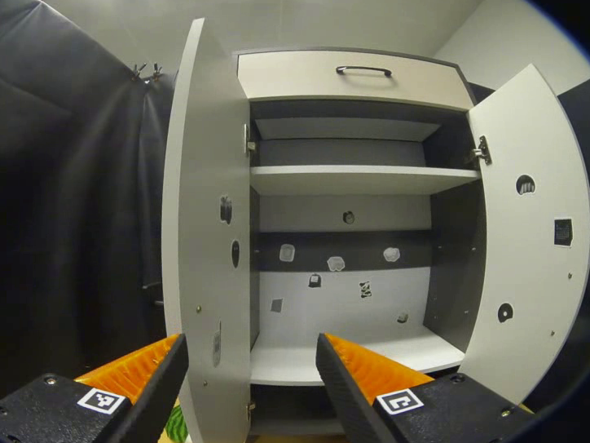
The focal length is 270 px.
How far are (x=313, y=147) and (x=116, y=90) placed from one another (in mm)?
714

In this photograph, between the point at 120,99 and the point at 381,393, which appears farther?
the point at 120,99

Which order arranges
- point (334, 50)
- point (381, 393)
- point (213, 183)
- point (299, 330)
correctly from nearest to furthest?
1. point (381, 393)
2. point (213, 183)
3. point (334, 50)
4. point (299, 330)

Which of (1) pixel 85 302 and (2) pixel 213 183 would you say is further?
(1) pixel 85 302

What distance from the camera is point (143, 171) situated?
2.412ft

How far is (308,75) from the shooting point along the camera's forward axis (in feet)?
1.502

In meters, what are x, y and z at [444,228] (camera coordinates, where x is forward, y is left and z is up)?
(0.575, -0.375, -0.021)

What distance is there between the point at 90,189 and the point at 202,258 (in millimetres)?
633

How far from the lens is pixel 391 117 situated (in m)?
0.520

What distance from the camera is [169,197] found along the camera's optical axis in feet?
0.568

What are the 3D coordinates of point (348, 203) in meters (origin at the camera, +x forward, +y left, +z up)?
(0.636, -0.133, 0.050)

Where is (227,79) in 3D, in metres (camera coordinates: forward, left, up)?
(0.311, 0.087, 0.230)

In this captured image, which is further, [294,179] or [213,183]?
[294,179]

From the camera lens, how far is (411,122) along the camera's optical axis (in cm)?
53.6

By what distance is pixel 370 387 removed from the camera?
85mm

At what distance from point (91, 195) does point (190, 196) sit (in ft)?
2.077

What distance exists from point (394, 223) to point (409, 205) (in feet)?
0.220

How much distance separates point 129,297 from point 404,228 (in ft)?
2.830

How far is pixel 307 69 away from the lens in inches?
18.14

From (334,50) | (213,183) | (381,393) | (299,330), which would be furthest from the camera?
(299,330)

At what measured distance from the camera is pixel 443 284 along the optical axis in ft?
1.842

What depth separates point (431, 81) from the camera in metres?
0.451

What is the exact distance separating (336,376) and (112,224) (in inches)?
32.02
